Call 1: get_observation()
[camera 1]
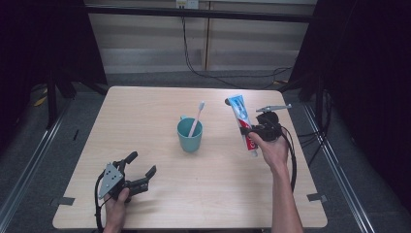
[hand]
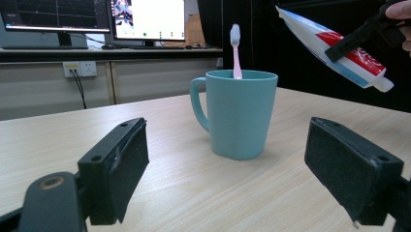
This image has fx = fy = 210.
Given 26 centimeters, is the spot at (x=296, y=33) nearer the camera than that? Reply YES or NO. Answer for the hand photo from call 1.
NO
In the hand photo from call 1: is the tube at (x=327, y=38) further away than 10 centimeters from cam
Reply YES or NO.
YES
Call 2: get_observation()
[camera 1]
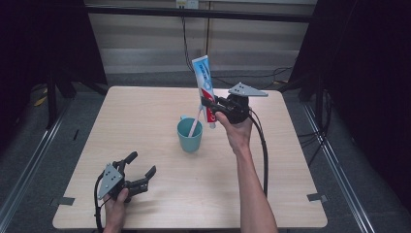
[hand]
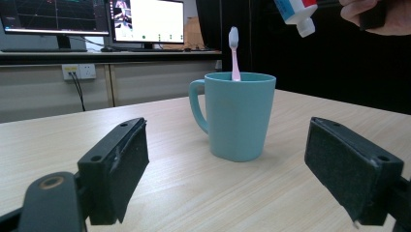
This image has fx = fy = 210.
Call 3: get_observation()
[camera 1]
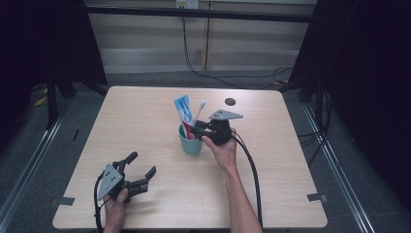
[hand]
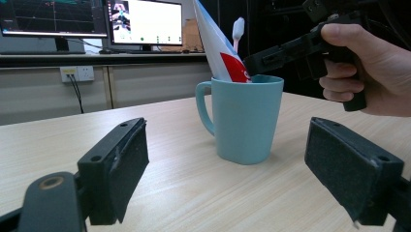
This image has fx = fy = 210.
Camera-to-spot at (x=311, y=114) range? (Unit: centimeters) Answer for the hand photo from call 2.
44.9
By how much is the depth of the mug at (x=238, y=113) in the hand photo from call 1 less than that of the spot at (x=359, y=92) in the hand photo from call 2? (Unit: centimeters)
83.7
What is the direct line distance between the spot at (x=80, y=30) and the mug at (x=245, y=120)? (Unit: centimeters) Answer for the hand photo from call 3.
164.6
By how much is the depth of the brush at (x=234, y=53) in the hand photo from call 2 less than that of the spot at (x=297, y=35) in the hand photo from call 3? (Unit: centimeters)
102.4
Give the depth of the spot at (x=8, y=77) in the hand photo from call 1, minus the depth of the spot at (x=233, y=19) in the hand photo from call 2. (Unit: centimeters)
-36.2
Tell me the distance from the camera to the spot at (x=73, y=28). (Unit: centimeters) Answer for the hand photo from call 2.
143.1
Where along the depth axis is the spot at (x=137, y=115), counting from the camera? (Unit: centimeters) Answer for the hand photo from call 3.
43.8
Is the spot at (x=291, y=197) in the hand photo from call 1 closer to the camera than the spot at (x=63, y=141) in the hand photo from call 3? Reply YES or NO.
YES
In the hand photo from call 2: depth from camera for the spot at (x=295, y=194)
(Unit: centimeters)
20.2
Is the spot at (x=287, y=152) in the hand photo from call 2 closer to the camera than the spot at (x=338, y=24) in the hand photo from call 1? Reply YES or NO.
YES
